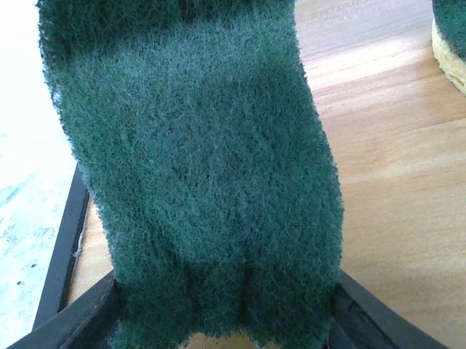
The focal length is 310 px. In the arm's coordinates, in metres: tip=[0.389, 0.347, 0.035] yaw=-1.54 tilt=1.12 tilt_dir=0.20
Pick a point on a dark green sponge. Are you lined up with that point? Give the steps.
Dark green sponge: at (449, 1)
Where the gripper would land if it went straight down: (225, 273)
Offset right in the image ~ 0.098 m
Offset up in the image ~ 0.096 m
Image right, in the arm's axes = (cos(yaw), sin(yaw)) = (cos(-1.54), sin(-1.54)) = (0.031, -1.000)
Image up, in the arm's axes = (-sin(yaw), cos(yaw)) = (1.000, 0.031)
Move = offset right * image right + offset up * image up = 0.098 * (0.031, -1.000) + 0.096 * (1.000, 0.031) = (0.099, -0.095) m
Goal = tip + move = (0.389, 0.347) + (0.099, -0.095) = (0.488, 0.252) m
Distance to move = sqrt(0.099**2 + (-0.095)**2) = 0.137 m
Lined up (within 0.02 m)? 0.137 >= 0.02, so no
